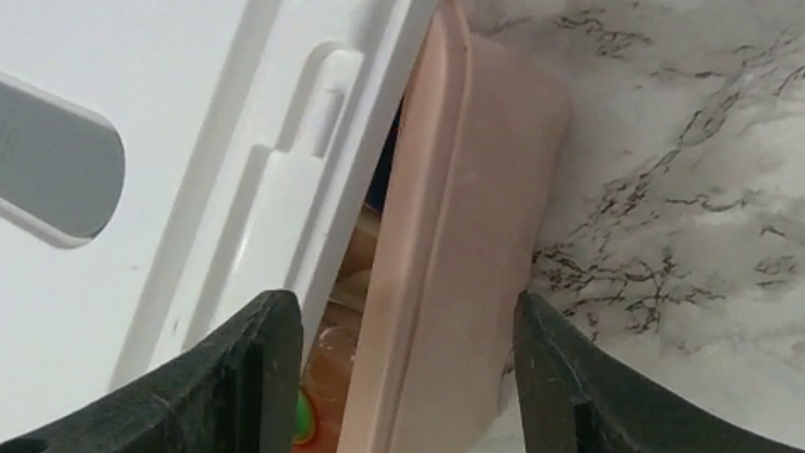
The distance from the camera to the white lid located at column 65, row 116 is 187 millimetres.
Relative to the jaws, the side-to-side position of the white lid located at column 65, row 116 is 88 millimetres left.
